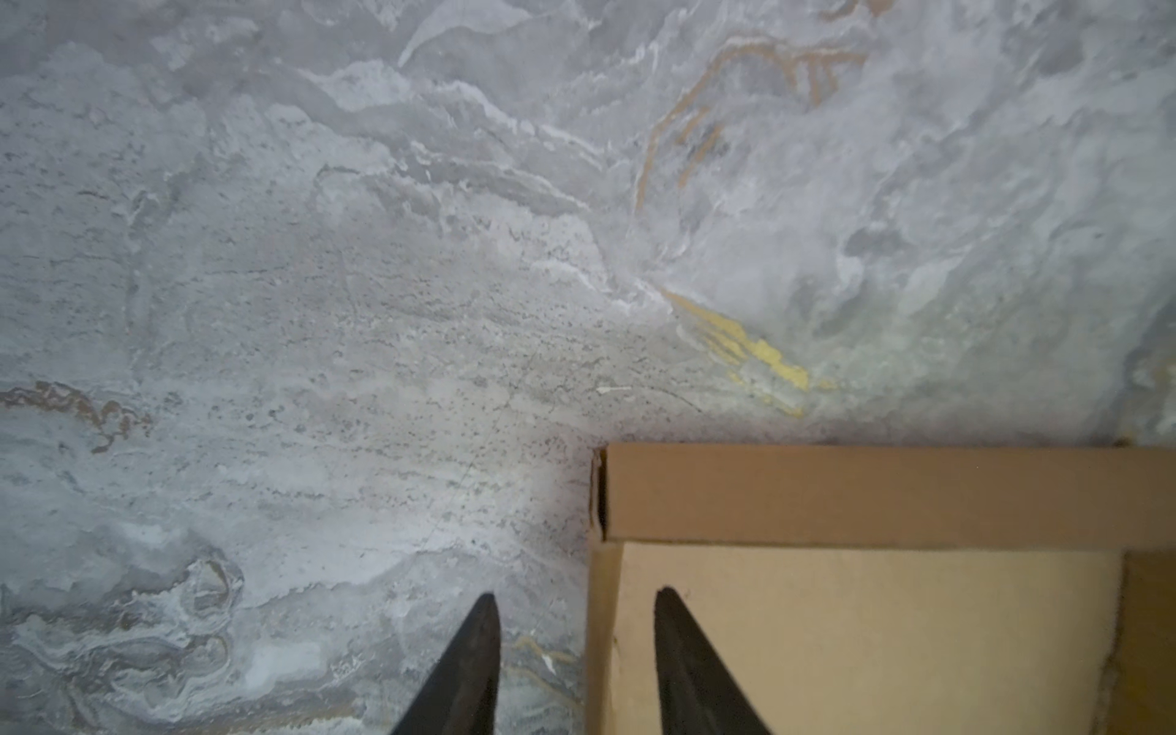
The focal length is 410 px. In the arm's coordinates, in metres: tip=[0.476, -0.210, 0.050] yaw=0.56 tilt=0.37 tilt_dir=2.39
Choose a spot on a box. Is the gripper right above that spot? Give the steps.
Box: pixel (908, 590)
Where the gripper would land: (583, 538)
Offset right in the picture ~ 0.096 m
Offset up in the picture ~ -0.009 m
Picture right, in the arm's axes = (cos(yaw), sin(yaw)) = (cos(0.56), sin(0.56)) = (0.847, 0.531)
Picture up, in the arm's axes = (-sin(yaw), cos(yaw)) = (-0.531, 0.847)
Move = offset right * picture right + offset up * picture up = 0.096 * (0.847, 0.531) + (-0.009) * (-0.531, 0.847) = (0.086, 0.043) m
Target = tip + move = (0.476, -0.210) + (0.086, 0.043) = (0.562, -0.167) m
Length of the move = sqrt(0.086**2 + 0.043**2) = 0.096 m
Lined up (within 0.02 m)? 0.096 >= 0.02, so no
